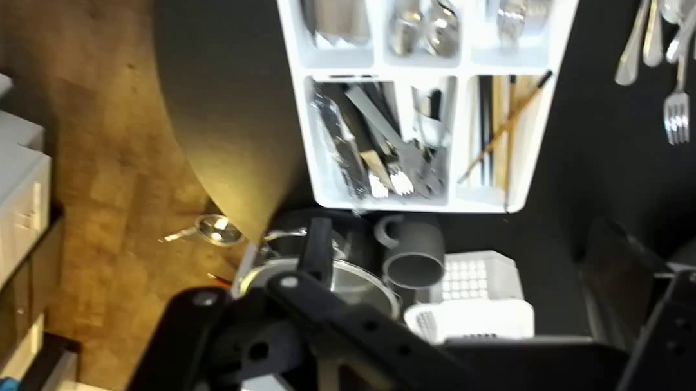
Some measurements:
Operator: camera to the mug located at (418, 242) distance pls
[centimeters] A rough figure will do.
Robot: 66
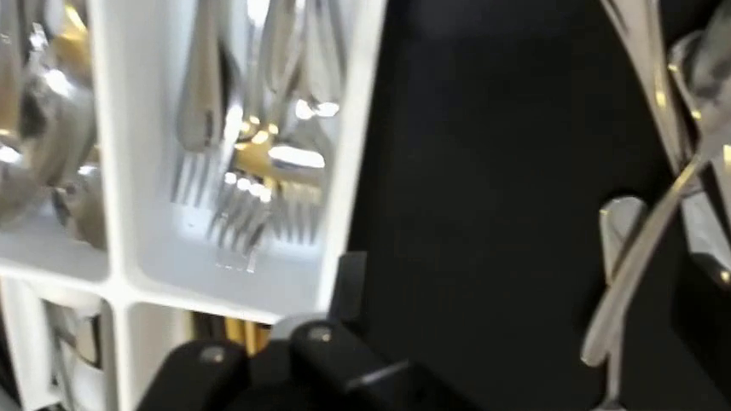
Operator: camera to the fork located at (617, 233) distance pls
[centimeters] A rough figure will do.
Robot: 28
